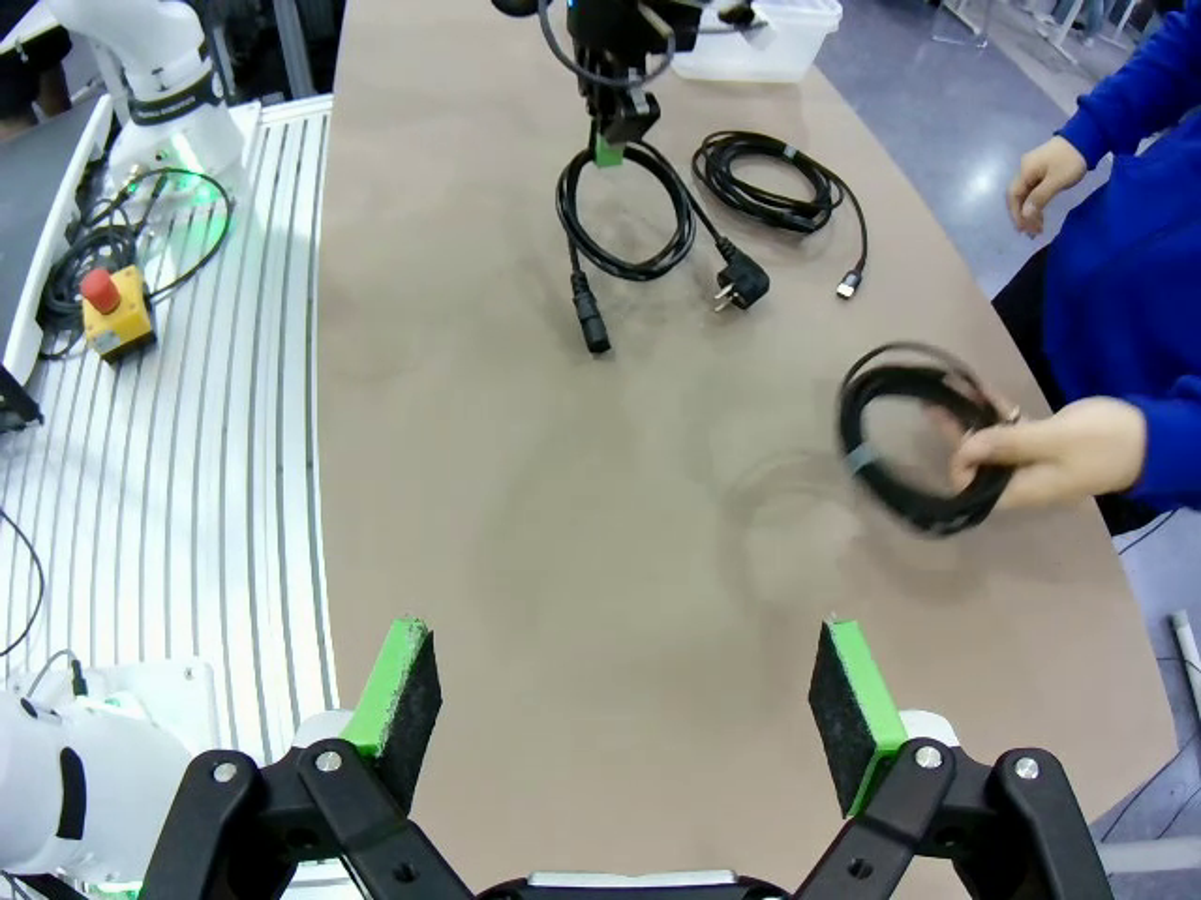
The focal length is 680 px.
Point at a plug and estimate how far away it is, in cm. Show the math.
Location: (744, 282)
Opposite edges: (719, 274), (766, 274)
Size in the image = 766 − 719 = 47 px
Real size ≈ 3.7 cm
Depth = focal length × real size ÷ size in the image = 680 × 3.7 ÷ 47 = 53.5 cm
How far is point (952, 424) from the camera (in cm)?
46.8
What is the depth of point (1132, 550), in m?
1.48
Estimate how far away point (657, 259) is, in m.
0.50
